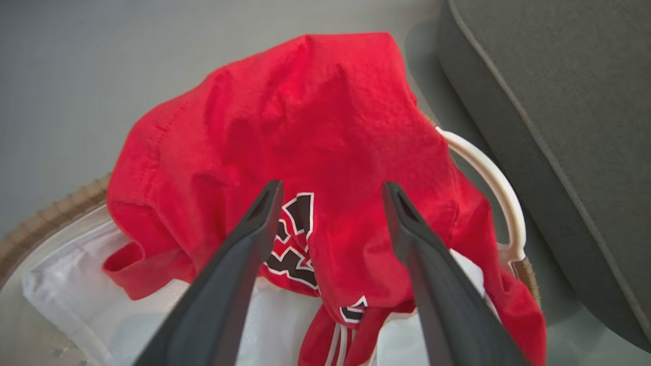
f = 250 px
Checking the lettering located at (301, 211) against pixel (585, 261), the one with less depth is the lettering located at (301, 211).
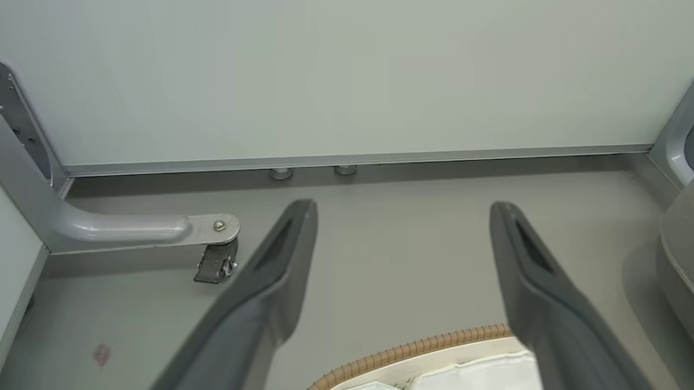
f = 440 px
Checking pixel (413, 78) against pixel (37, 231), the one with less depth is pixel (37, 231).
